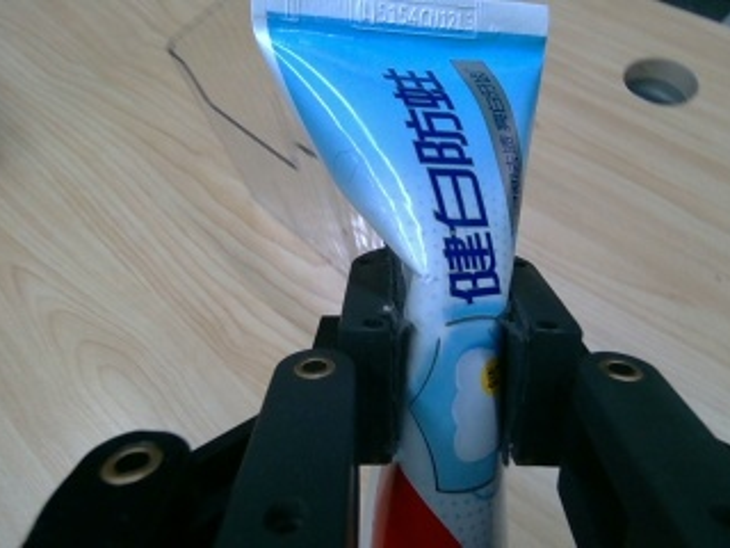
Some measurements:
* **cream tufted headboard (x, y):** not visible
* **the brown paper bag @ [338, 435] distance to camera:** not visible
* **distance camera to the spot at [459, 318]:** 8 centimeters
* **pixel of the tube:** [434, 206]
